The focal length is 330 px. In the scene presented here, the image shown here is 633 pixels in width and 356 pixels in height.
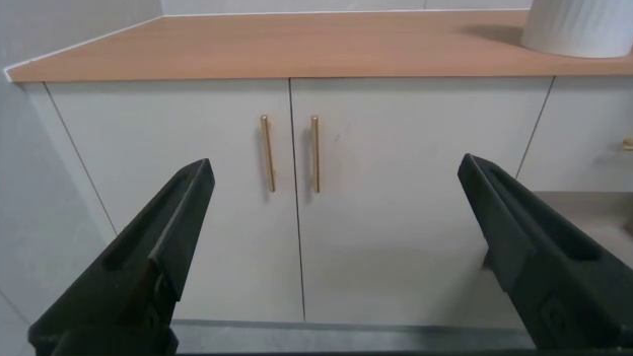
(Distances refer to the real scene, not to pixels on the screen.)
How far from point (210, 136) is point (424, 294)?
572 millimetres

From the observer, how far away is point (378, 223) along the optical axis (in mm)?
635

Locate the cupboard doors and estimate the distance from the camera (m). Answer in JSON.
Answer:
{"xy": [417, 199], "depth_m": 0.600}

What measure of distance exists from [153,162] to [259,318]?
1.544 feet

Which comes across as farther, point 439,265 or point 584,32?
point 439,265

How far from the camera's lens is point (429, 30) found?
682 millimetres

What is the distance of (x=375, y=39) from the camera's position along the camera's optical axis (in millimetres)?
612

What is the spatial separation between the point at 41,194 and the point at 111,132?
0.157m

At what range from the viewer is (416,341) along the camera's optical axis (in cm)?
88.1

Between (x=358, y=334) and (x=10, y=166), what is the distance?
32.71 inches

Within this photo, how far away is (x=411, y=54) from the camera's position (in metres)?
0.510

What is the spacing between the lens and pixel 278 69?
1.540ft

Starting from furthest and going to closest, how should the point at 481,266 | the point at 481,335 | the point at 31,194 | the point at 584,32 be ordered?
the point at 481,335 → the point at 481,266 → the point at 31,194 → the point at 584,32

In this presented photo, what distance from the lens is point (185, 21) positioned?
33.37 inches

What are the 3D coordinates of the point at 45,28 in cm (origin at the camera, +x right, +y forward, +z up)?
(-45.0, 54.9, 24.8)

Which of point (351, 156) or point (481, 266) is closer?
point (351, 156)

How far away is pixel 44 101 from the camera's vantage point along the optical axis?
0.519 metres

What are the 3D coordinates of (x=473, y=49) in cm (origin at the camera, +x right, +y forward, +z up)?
(25.2, 53.6, 20.6)
